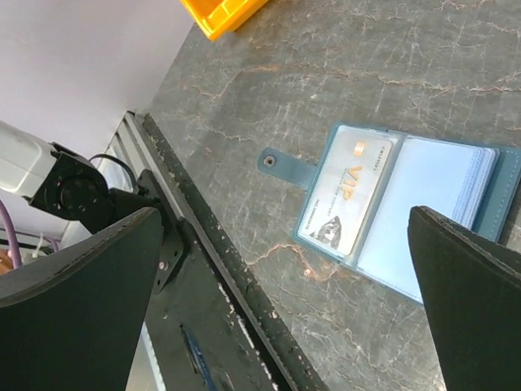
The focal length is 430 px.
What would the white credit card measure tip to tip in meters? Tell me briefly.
close to 0.093 m
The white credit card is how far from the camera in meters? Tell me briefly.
Roughly 0.319 m.
